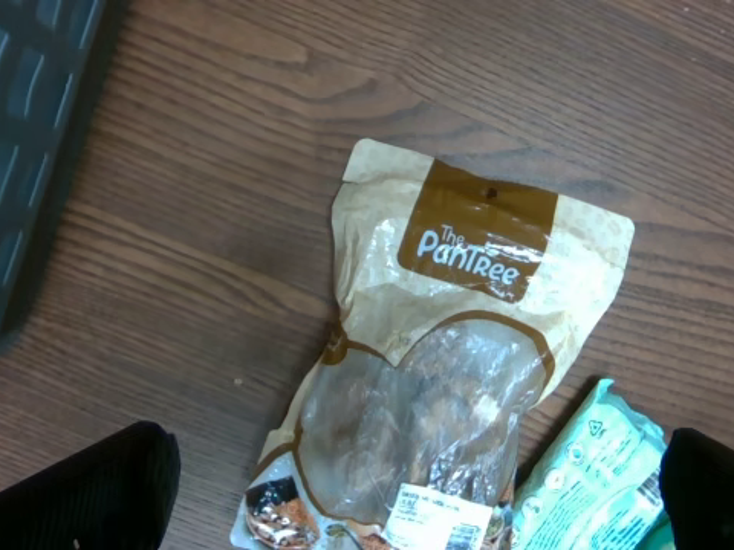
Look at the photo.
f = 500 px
The pouch at x=442, y=367 sits 24.3 centimetres from the camera.
The image puts the spot at pixel x=724, y=57 at a depth of 26.8 centimetres.
The distance of the teal packet at x=594, y=474 from the spot at pixel x=457, y=310 is about 12.0 centimetres.
Along the camera's viewing axis, the spot at pixel x=95, y=115 is 27.5 centimetres out.
